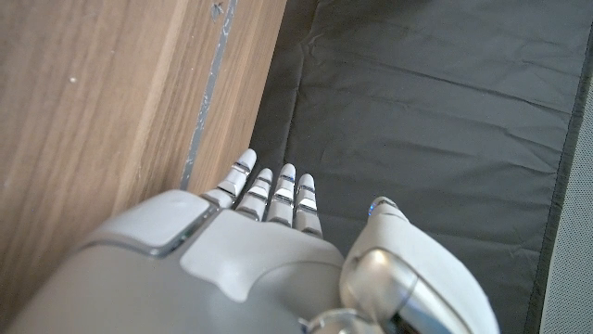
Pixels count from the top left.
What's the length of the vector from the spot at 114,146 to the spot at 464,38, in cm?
76.7 centimetres

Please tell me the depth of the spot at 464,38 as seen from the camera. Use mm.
550 millimetres

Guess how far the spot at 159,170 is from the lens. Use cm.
18.4 centimetres

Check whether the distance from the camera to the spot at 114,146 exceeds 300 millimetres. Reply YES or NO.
NO

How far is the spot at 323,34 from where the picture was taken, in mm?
538 millimetres

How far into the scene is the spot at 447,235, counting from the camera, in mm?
539 millimetres

